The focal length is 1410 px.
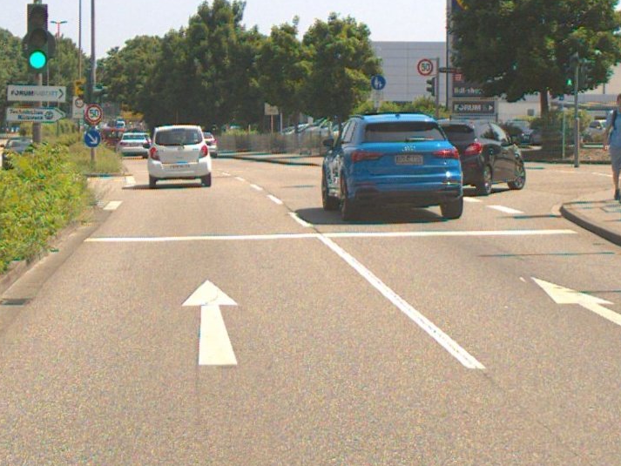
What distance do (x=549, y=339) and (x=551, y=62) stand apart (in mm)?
38582

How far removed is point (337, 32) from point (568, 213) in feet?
152

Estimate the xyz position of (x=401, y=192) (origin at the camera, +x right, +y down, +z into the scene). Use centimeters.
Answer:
(137, -59, 2128)

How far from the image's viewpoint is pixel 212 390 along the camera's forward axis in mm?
8224

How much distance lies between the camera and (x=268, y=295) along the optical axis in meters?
12.6

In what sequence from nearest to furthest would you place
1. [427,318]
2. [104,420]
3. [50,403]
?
[104,420] → [50,403] → [427,318]

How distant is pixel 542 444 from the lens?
694cm

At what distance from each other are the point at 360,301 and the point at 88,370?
12.6 feet

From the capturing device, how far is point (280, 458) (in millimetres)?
6506

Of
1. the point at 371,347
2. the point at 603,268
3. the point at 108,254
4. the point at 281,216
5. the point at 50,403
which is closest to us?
the point at 50,403

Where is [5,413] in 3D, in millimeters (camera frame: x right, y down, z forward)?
(-1635, 925, 7532)

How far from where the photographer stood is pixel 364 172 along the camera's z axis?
69.8ft

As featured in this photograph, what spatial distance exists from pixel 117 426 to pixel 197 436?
47cm

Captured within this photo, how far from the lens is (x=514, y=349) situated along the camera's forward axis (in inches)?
384

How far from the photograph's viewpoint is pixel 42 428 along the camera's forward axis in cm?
713

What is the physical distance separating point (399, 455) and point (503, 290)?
6.64 m

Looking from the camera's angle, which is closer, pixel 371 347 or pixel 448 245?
pixel 371 347

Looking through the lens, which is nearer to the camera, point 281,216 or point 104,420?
point 104,420

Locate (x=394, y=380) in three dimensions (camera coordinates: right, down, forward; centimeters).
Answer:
(50, 84, 859)

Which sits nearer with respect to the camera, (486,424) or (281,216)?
(486,424)

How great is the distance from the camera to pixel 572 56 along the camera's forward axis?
4430 cm

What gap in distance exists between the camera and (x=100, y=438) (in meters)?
6.92

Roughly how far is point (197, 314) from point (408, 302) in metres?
1.92
